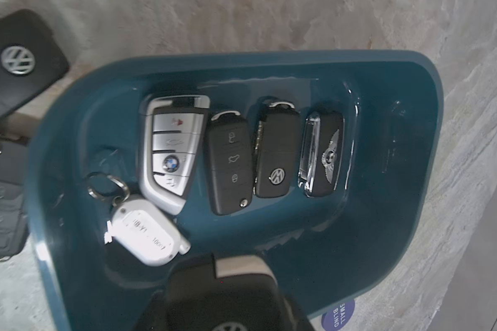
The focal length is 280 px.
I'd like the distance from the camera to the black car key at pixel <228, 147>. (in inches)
about 7 inches
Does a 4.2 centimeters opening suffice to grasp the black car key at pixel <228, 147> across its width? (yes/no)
yes
